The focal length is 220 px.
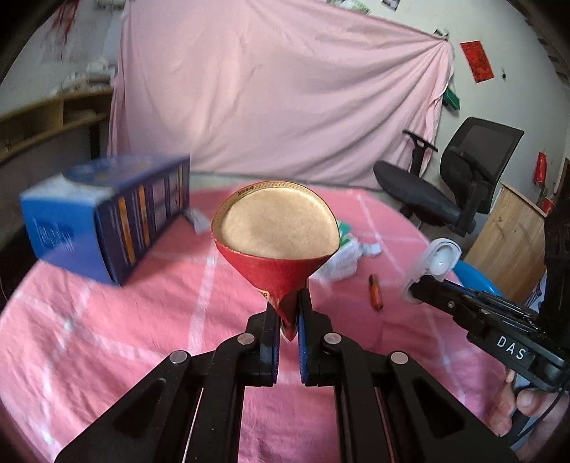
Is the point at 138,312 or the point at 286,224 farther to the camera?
the point at 138,312

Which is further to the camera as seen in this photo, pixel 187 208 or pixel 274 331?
pixel 187 208

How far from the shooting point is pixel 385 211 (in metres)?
0.37

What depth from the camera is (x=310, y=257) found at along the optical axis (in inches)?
3.39

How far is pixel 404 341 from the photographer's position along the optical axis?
155 mm

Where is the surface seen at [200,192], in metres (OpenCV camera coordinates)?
(-0.138, -0.078, 0.328)

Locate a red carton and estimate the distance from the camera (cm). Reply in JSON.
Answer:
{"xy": [274, 260], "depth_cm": 8.0}

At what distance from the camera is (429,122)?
36.82 inches

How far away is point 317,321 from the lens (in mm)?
92

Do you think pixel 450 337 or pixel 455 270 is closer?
pixel 450 337

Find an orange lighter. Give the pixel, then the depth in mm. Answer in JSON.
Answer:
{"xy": [375, 297], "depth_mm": 189}

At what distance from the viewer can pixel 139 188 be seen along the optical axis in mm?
149

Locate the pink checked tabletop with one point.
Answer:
(107, 338)

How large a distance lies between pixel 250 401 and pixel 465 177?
116.1 cm

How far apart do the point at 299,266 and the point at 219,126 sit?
1.14 metres

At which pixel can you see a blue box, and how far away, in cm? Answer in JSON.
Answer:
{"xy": [107, 220], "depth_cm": 11.2}

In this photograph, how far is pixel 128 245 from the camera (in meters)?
0.14

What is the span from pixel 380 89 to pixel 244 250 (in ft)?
4.16

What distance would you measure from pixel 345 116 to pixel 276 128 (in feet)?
1.21

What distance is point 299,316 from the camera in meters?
0.10

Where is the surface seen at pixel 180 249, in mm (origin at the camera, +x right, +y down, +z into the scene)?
(-105, 9, 199)
